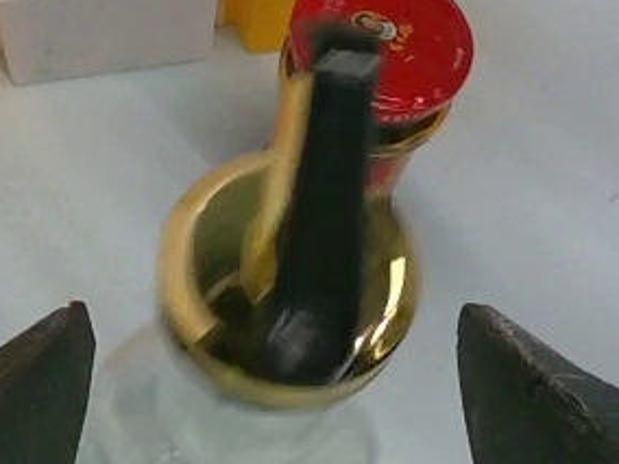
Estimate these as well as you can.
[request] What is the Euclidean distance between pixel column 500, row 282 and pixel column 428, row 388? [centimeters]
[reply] approx. 6.8 cm
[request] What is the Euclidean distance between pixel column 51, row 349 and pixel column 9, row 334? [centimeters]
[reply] approx. 25.5 cm
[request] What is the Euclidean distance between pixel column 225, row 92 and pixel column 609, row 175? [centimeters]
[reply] approx. 20.8 cm
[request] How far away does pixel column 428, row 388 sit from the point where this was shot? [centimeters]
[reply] approx. 38.6 cm
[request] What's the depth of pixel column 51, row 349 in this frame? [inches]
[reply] approx. 4.9 in
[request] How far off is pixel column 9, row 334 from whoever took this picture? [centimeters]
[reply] approx. 36.2 cm
